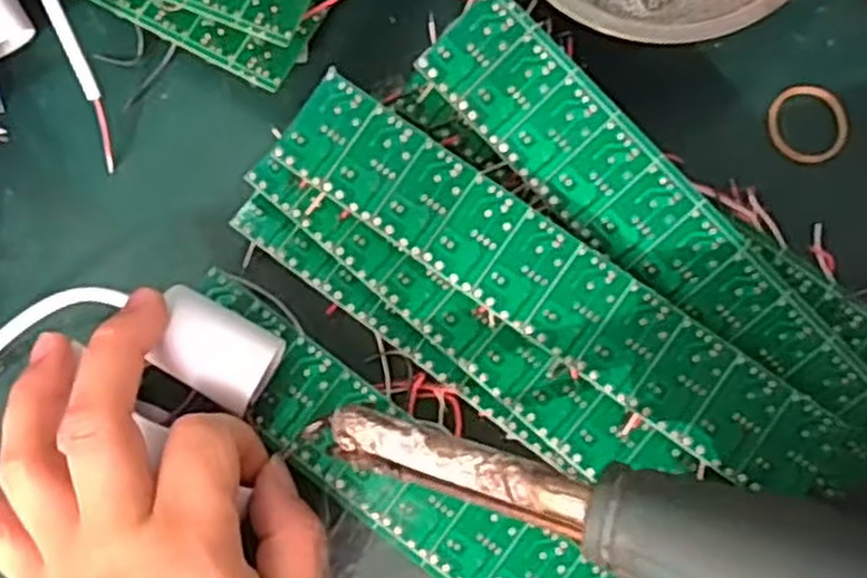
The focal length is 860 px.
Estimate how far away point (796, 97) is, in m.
0.343
